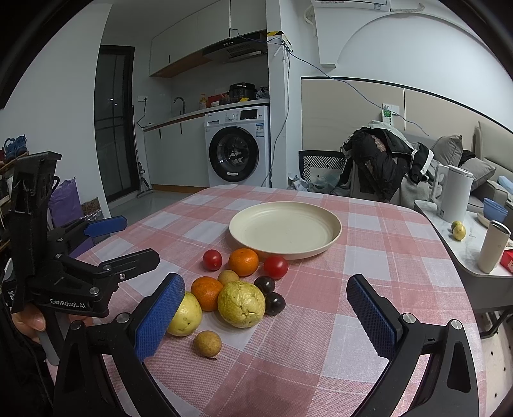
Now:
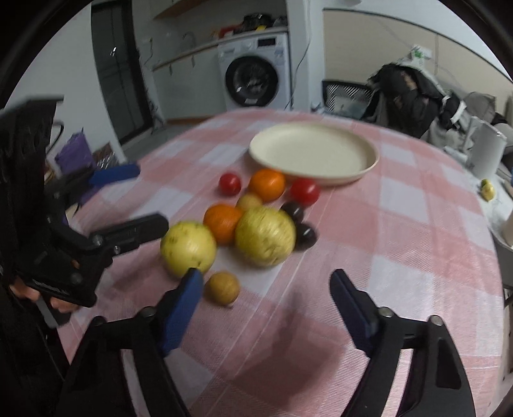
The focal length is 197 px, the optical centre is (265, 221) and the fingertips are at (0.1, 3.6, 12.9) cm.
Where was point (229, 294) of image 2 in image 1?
[213, 348]
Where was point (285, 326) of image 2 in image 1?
[260, 374]
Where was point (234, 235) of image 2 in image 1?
[217, 303]
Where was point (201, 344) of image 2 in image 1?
[189, 387]
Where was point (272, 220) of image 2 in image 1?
[247, 290]
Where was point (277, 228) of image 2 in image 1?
[251, 297]
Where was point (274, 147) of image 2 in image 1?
[251, 228]
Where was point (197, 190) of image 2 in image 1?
[183, 262]
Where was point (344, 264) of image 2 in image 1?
[310, 323]
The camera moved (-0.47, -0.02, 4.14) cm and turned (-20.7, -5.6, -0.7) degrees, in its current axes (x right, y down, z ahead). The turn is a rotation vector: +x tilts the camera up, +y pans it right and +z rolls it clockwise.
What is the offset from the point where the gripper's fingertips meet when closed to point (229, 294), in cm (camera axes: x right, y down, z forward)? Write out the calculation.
In image 1: (213, 348)
Lens distortion: too large to triangulate
Depth by eye ~ 13.1 cm
Right of the camera ~ -2.5 cm
Down from the camera ~ 5.2 cm
Offset = (right, down, depth) - fingertips = (-2.5, 5.2, 13.1) - (0.1, 3.6, 12.9) = (-2.6, 1.6, 0.2) cm
Would the fingertips close on that exact spot? maybe
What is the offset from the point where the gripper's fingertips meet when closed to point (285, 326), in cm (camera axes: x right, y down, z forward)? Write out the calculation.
In image 1: (260, 374)
Lens distortion: too large to triangulate
Depth by eye ~ 12.7 cm
Right of the camera ~ 1.5 cm
Down from the camera ~ 7.5 cm
Offset = (right, down, depth) - fingertips = (1.5, 7.5, 12.7) - (0.1, 3.6, 12.9) = (1.4, 3.9, -0.2) cm
Would the fingertips close on that exact spot? no
